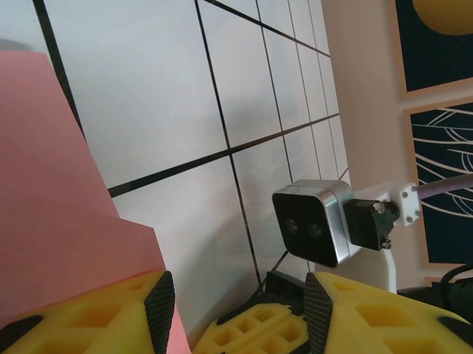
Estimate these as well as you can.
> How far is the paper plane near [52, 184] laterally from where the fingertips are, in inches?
2.1 inches to the left
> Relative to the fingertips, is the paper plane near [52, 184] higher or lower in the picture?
higher
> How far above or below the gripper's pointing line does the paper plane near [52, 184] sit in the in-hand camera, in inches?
1.4 inches up
